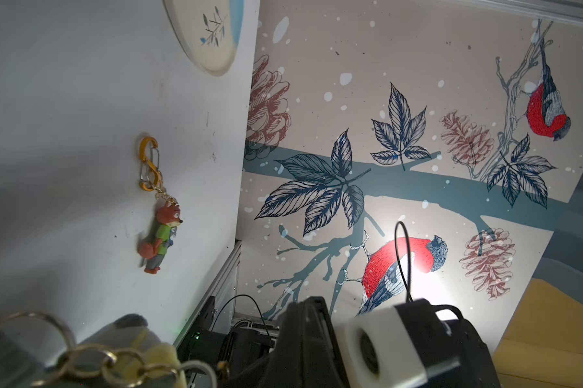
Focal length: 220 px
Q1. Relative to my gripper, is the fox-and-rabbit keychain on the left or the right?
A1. left

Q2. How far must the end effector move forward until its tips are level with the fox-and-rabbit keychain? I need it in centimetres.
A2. 12.1cm

